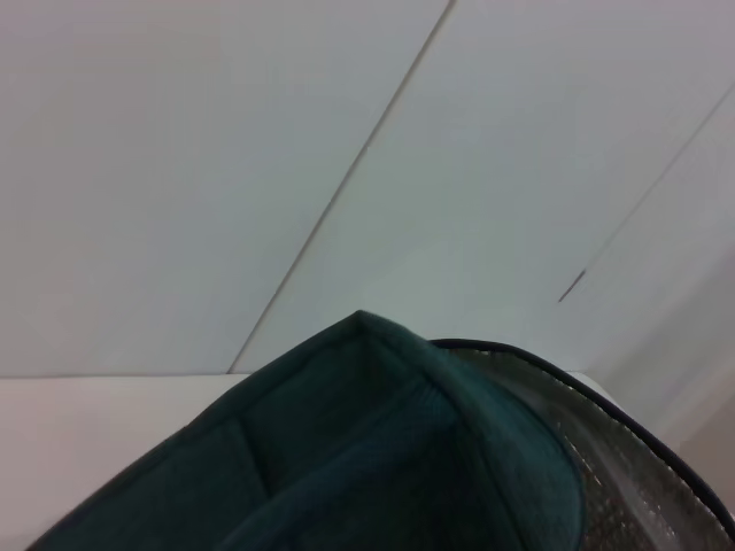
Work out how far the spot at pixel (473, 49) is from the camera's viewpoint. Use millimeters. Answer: 427 mm
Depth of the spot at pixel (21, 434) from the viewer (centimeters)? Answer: 37.5 cm
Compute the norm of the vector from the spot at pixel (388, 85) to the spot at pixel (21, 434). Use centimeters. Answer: 27.9 cm
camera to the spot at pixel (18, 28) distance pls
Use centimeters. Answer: 28.5 cm
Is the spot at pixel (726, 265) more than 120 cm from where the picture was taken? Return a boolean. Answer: False
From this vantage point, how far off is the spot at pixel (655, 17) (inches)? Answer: 20.0 in
